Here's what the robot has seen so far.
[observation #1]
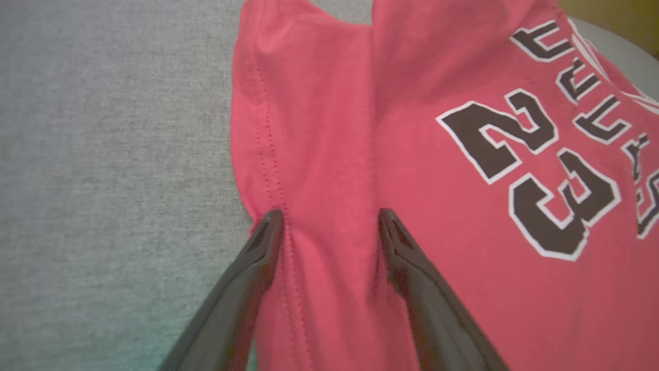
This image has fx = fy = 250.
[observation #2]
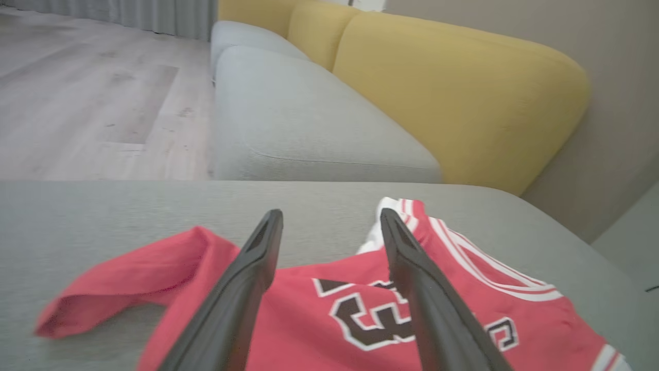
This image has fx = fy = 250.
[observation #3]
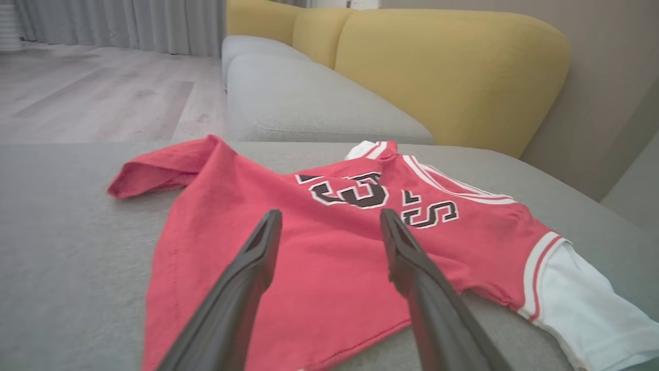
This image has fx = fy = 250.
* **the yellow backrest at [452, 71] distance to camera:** 73.5 cm
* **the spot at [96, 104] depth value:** 130.7 cm
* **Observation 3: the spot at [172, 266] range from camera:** 16.0 cm
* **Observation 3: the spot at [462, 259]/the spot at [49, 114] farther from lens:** the spot at [49, 114]
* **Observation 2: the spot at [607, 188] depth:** 64.2 cm
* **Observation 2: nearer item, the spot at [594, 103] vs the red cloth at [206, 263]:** the red cloth at [206, 263]
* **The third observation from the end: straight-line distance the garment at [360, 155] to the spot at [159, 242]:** 8.1 cm
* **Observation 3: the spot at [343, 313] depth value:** 16.7 cm
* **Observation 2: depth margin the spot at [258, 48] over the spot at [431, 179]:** 61.7 cm
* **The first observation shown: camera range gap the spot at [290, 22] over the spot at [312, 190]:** 2.2 cm
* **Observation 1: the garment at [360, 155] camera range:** 10.5 cm
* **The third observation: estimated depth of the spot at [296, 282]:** 18.0 cm
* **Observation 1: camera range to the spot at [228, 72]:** 12.0 cm
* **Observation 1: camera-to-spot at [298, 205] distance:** 10.3 cm
